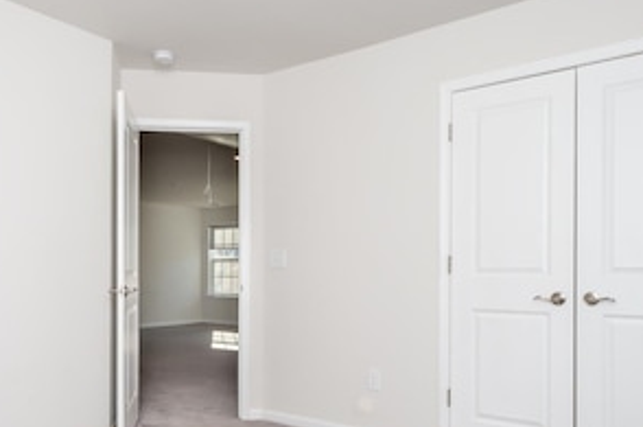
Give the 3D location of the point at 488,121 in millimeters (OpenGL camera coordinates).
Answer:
(890, 488, -3499)

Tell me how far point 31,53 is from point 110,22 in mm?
477

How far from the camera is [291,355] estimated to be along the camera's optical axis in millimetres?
4167

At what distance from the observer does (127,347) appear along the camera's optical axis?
3.55 metres

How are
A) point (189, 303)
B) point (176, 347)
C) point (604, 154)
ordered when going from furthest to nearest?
point (189, 303) → point (176, 347) → point (604, 154)

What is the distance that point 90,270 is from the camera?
3562mm

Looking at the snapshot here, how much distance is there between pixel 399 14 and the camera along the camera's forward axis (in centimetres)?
353

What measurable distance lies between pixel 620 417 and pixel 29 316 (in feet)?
10.1

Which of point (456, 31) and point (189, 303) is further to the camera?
point (189, 303)

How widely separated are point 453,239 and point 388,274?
0.47 meters

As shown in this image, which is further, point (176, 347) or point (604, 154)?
point (176, 347)

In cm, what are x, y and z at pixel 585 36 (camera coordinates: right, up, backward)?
(127, 86, -325)

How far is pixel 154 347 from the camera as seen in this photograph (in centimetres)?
818

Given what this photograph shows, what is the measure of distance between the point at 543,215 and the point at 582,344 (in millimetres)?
675

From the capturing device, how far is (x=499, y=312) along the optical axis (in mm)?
3398

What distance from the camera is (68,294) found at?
342 cm

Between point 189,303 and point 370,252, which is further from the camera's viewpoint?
point 189,303

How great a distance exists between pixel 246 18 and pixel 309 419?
101 inches

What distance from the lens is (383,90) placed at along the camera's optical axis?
3908 mm

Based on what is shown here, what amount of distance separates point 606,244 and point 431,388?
1.22 metres

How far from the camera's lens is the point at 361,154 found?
397 cm

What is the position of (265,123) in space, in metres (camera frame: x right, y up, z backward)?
(-0.43, 0.63, -4.42)

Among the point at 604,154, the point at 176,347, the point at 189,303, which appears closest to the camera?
the point at 604,154
